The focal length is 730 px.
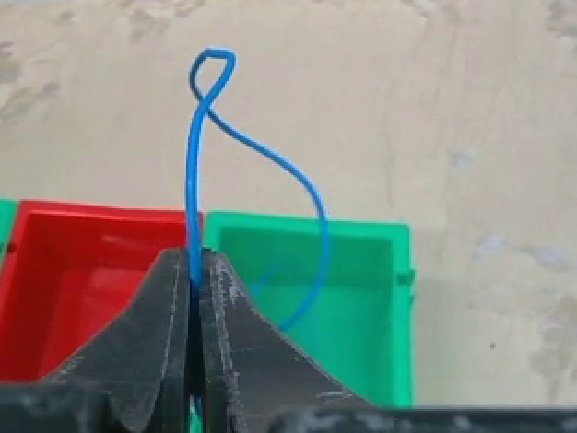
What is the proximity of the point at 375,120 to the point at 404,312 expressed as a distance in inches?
7.77

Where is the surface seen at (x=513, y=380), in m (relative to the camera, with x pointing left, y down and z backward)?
(-0.137, 0.101, -0.471)

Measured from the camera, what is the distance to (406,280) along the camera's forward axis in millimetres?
417

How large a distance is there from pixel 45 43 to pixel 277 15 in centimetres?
20.2

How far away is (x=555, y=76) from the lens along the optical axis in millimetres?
578

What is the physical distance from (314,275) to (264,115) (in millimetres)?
148

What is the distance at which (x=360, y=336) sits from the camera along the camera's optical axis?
1.576 ft

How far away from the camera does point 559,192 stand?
0.531 meters

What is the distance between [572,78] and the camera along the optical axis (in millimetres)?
577

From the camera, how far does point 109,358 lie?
0.087m

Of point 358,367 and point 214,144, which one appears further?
point 214,144

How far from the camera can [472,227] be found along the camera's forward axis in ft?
1.706

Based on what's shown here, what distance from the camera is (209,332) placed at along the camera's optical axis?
9.8 centimetres

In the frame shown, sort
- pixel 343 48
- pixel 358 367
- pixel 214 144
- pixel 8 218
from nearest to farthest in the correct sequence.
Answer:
pixel 8 218 < pixel 358 367 < pixel 214 144 < pixel 343 48

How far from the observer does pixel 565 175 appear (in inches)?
21.17

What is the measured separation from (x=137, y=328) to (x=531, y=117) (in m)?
0.513

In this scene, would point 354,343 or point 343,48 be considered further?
point 343,48

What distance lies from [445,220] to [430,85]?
117 mm

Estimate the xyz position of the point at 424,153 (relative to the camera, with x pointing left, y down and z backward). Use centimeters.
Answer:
(-9.9, -4.7, -54.8)

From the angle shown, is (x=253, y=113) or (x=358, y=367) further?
(x=253, y=113)

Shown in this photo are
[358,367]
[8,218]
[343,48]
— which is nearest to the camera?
[8,218]

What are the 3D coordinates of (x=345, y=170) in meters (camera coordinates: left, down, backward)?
(-0.041, -0.034, -0.542)

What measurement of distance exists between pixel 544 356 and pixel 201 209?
0.808 ft
